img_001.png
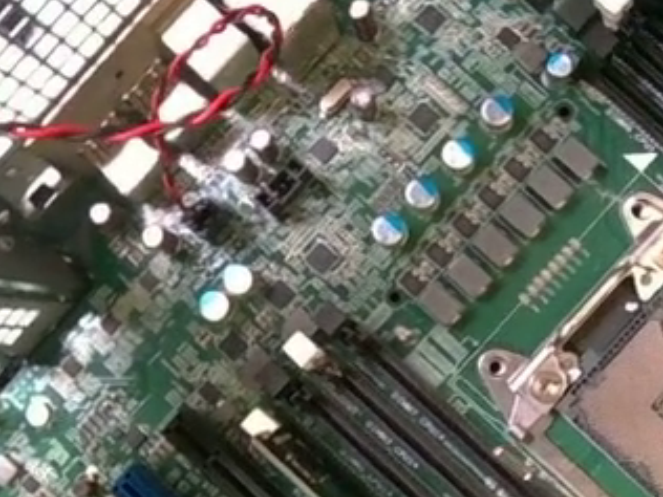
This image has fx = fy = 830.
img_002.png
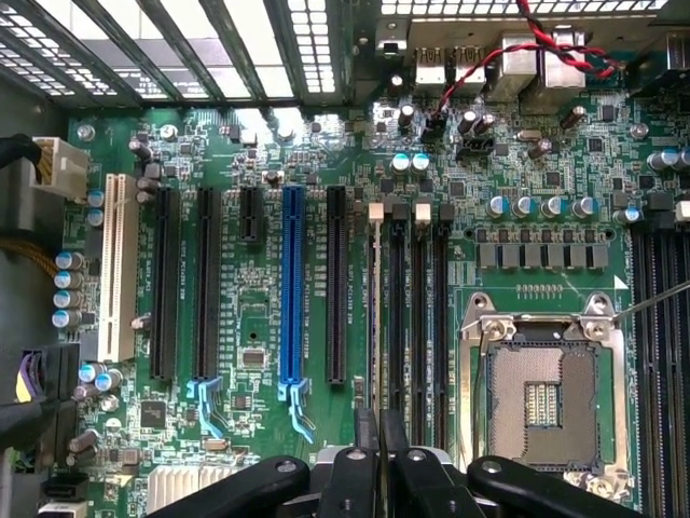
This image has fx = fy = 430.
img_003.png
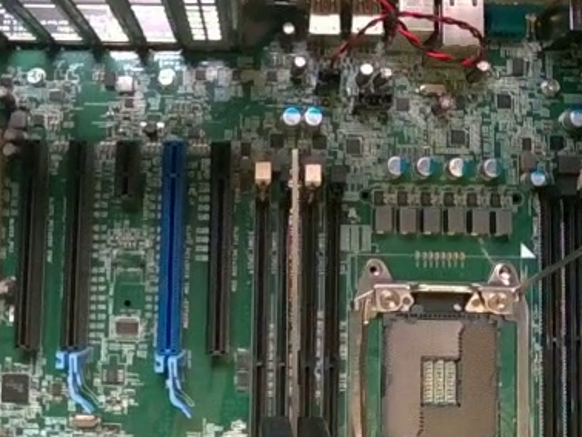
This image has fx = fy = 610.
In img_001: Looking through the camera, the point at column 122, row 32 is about 20.0 centimetres away.
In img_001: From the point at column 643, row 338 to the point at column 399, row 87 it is 9.3 centimetres.
